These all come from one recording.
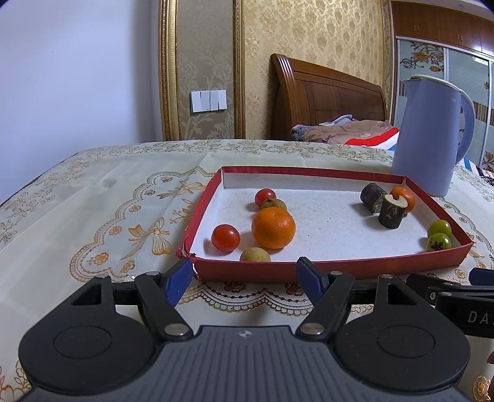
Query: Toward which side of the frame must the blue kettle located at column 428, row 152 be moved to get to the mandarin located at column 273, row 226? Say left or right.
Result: Left
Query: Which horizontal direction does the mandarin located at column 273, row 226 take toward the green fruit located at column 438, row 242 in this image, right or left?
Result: Right
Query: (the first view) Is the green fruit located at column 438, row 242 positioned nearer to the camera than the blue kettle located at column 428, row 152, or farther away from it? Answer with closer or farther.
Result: Closer
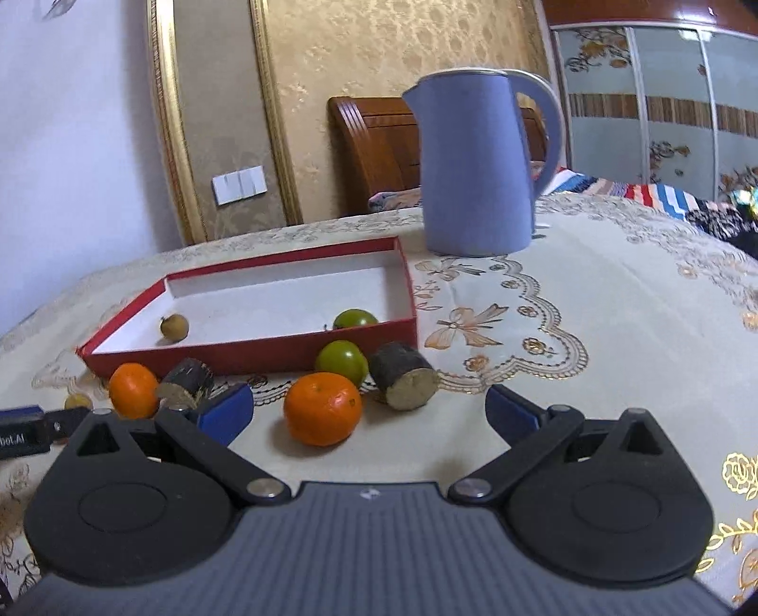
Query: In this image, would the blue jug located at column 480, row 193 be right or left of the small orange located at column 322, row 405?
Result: Right
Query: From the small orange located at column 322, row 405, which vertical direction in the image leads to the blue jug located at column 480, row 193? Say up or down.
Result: Up
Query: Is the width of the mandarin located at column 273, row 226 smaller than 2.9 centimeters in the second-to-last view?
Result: No
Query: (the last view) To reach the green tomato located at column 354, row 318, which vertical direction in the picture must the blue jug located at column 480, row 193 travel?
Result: Down
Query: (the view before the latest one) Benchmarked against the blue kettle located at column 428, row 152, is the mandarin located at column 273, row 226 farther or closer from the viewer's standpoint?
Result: Closer
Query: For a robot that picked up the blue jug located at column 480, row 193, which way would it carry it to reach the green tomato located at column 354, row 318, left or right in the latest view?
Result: Left
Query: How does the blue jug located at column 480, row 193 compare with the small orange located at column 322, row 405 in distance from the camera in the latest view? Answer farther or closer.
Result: Farther
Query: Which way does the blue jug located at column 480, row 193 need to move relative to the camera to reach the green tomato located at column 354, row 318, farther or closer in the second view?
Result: Closer
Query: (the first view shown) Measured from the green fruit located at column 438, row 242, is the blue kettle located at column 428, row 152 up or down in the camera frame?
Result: Up
